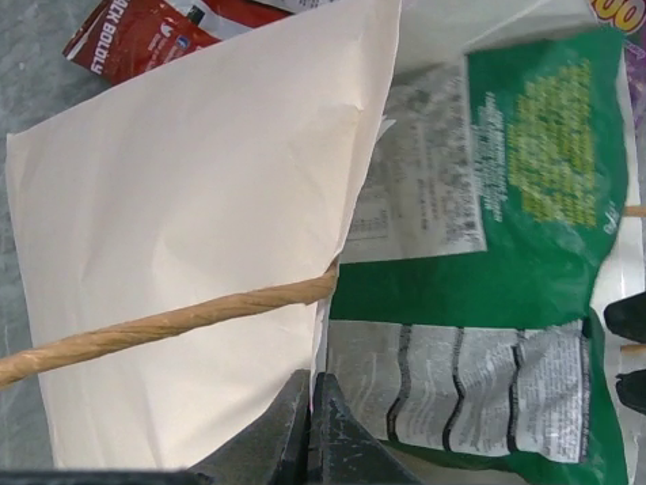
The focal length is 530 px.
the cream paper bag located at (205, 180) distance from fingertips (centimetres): 10.0
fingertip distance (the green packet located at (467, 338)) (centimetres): 9.0
